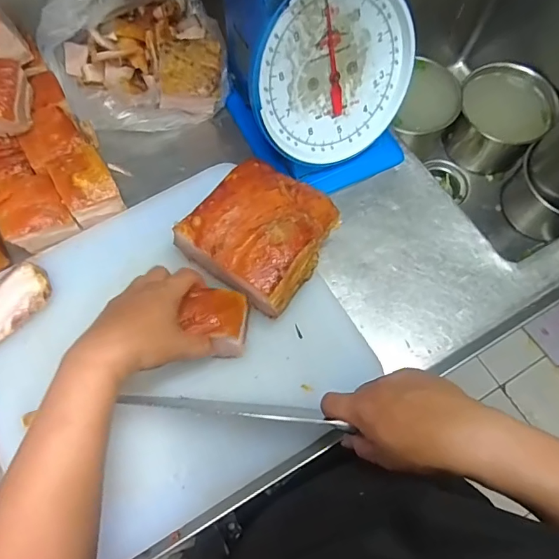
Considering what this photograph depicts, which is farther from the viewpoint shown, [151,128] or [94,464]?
[151,128]

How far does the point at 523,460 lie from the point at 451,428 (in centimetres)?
4.9

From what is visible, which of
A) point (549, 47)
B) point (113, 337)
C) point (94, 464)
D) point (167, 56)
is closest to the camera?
point (94, 464)

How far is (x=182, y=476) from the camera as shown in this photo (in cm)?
44.6

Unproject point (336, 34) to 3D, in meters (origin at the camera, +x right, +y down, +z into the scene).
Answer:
(0.061, -0.264, 0.515)

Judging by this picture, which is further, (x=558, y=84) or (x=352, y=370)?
(x=558, y=84)

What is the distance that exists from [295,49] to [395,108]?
155 millimetres

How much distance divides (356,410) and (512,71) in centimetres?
93.4

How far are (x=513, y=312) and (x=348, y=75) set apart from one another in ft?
1.119

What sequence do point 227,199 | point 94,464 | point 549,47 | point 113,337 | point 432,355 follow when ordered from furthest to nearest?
point 549,47 → point 432,355 → point 227,199 → point 113,337 → point 94,464

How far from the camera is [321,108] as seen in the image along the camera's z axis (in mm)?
553

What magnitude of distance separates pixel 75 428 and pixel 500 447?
0.992 ft

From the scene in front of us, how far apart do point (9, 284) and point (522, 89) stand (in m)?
1.032

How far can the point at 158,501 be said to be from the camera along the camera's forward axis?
17.22 inches

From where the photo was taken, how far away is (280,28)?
486 mm

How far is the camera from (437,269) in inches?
23.02

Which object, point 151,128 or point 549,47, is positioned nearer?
point 151,128

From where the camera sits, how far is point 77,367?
1.103 ft

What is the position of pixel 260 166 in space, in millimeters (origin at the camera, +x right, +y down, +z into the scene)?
(-22, -128, 529)

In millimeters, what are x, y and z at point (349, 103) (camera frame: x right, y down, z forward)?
(82, -209, 564)

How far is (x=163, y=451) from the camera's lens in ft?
1.469

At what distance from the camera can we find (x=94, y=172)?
0.540 m

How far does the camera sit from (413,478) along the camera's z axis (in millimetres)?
342
